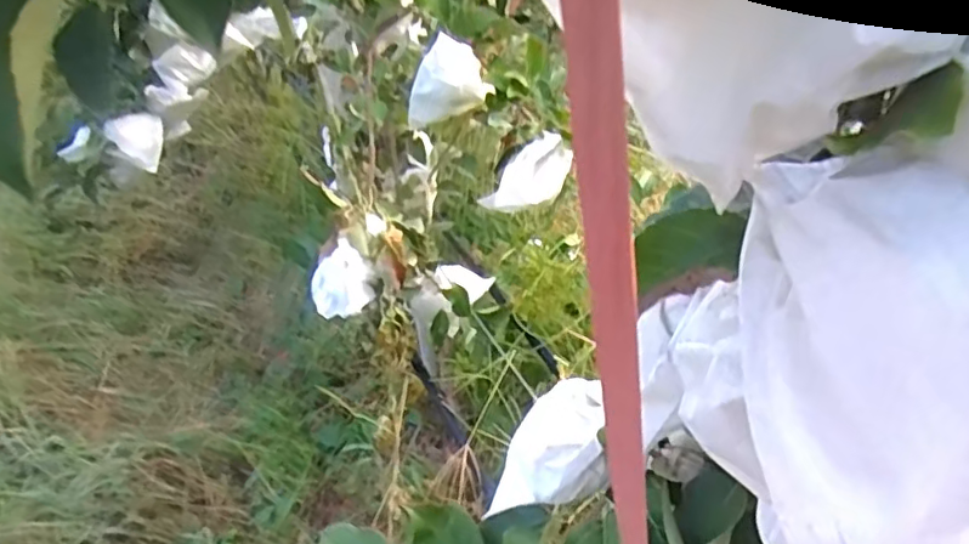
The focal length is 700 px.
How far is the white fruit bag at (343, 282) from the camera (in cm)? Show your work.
Endpoints: (342, 235), (342, 318)
True size ≈ 12.0 cm
Size in pixels = 318 - 235 = 83 px
Depth = focal length * true size / size in pixels = 700 * 12.0 / 83 = 101.2 cm
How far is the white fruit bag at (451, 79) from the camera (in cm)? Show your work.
Endpoints: (441, 30), (441, 121)
True size ≈ 12.6 cm
Size in pixels = 121 - 30 = 91 px
Depth = focal length * true size / size in pixels = 700 * 12.6 / 91 = 96.9 cm
